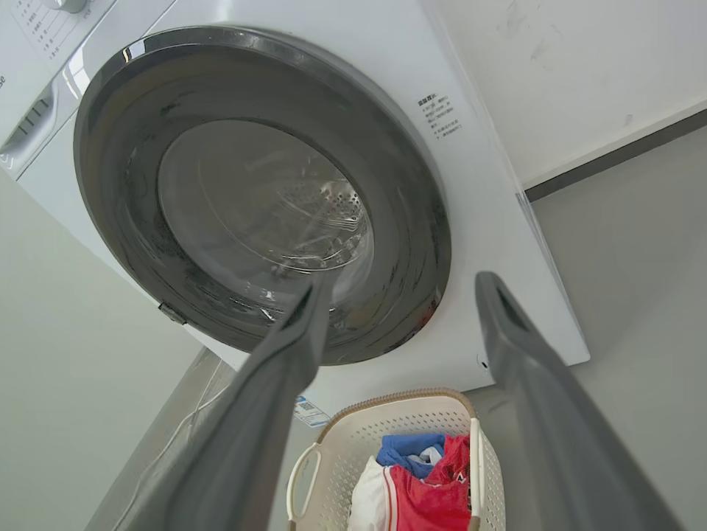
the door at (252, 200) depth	21 inches
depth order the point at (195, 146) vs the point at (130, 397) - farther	The point at (130, 397)
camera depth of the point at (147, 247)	22 inches
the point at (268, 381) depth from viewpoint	3 inches
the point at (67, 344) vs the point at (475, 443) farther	The point at (67, 344)
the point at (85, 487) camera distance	42 inches
